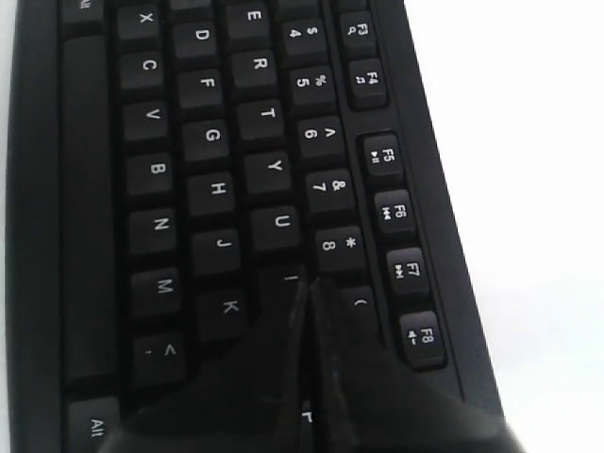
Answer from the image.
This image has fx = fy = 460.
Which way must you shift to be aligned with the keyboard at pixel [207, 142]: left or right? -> Left, judging by the image.
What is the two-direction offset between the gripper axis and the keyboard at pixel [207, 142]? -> The gripper should go 3.2 cm left and 4.0 cm up.
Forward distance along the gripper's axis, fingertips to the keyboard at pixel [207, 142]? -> Something like 5.1 cm.
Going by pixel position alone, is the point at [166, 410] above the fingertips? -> No.
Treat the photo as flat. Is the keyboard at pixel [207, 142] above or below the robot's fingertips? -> The keyboard at pixel [207, 142] appears above the robot's fingertips in the photo.
